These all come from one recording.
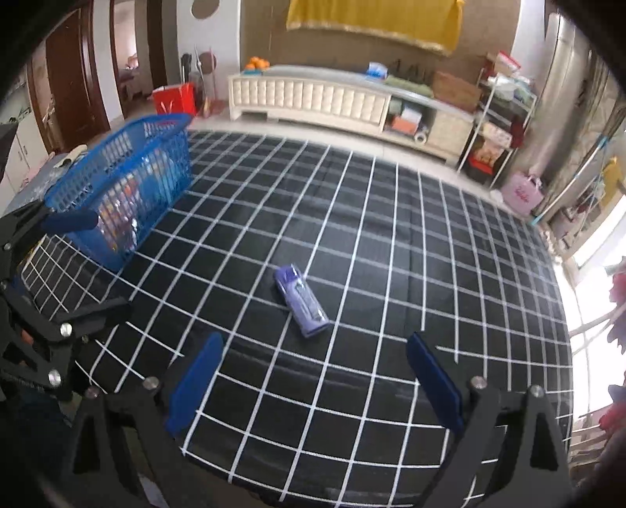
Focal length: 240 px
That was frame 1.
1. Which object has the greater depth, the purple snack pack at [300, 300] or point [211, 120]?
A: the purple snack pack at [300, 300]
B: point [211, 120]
B
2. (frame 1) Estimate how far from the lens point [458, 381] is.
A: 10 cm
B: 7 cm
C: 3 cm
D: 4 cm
B
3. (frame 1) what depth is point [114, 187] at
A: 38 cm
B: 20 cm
B
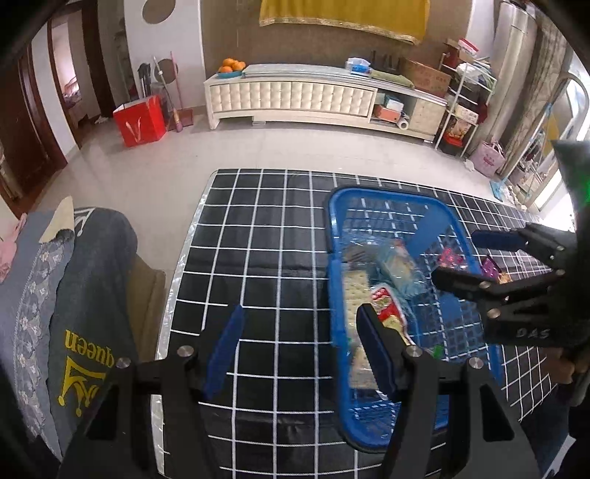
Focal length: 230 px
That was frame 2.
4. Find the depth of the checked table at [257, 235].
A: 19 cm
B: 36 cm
B
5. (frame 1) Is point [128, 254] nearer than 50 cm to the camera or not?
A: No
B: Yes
B
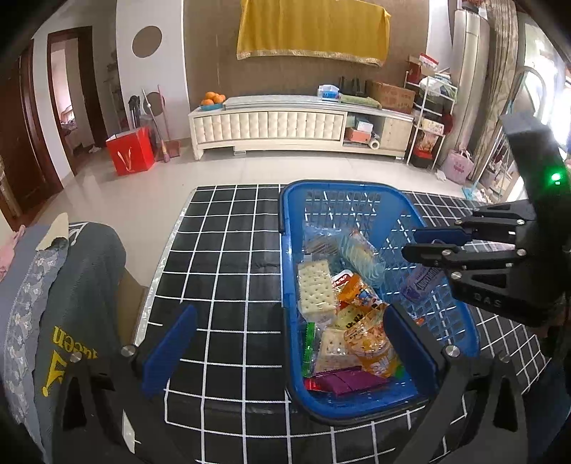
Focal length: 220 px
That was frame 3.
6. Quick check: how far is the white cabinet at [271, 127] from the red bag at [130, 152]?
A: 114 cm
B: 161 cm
A
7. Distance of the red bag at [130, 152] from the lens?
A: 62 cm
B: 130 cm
B
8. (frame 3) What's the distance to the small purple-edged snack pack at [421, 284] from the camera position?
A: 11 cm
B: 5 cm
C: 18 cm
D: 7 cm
C
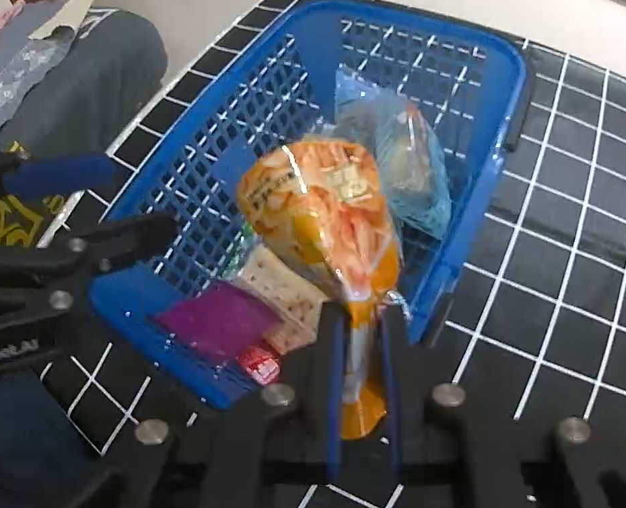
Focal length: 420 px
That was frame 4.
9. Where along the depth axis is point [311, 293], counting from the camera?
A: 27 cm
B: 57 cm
A
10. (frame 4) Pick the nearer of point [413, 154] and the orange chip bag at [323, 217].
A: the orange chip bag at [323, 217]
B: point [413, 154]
A
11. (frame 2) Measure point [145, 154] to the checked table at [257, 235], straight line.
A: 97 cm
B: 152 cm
B
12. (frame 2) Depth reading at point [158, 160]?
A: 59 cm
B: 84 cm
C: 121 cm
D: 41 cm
C
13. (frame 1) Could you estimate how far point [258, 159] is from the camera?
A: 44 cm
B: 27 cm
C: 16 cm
A
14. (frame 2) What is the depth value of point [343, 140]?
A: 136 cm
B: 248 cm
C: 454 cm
A
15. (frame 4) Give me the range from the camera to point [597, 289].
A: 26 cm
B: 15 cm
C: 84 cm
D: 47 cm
A
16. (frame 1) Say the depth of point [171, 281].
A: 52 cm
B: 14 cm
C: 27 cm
C
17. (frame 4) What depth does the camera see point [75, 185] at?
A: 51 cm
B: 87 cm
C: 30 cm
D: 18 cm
D
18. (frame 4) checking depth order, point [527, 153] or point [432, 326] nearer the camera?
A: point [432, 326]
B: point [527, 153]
A
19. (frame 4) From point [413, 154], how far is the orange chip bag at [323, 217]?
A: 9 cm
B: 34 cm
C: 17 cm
C
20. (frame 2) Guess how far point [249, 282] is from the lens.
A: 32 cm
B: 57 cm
A
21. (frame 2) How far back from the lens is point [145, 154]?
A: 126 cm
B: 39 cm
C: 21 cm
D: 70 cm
A
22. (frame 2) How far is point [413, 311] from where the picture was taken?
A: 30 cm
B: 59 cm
A
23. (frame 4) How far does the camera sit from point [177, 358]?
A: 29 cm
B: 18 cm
B
